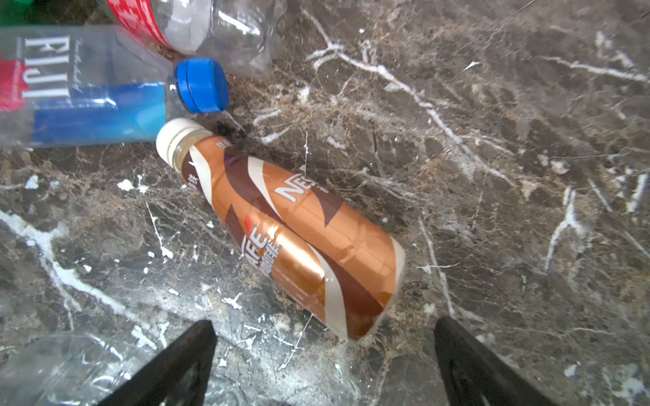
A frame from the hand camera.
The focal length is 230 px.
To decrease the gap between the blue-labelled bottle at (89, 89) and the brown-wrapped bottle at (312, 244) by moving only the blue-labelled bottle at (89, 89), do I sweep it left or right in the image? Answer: Right
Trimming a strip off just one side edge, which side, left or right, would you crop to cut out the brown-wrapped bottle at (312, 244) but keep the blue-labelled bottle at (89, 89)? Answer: Right
